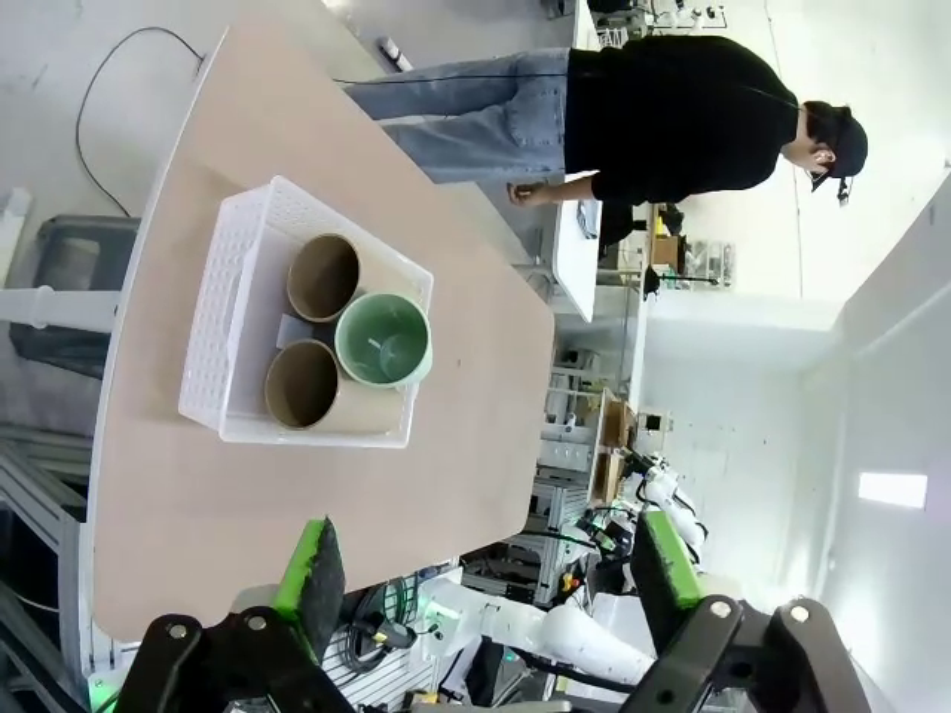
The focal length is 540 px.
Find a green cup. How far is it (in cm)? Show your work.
Location: (382, 339)
Edge pixels: (335, 340), (430, 340)
Size in the image = 430 - 335 = 95 px
Actual size ≈ 8.7 cm
Distance = focal length × actual size / size in the image = 540 × 8.7 / 95 = 49.5 cm
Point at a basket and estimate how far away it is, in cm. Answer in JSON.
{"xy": [225, 299], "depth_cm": 41.0}
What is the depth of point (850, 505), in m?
3.334
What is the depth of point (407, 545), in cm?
79.4
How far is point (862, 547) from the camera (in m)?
3.001
